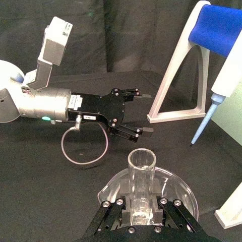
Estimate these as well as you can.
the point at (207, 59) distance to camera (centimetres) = 44.0
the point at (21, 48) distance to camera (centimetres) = 65.7
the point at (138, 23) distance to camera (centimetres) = 70.1
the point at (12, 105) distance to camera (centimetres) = 33.1
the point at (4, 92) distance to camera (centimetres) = 31.0
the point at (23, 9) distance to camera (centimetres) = 59.4
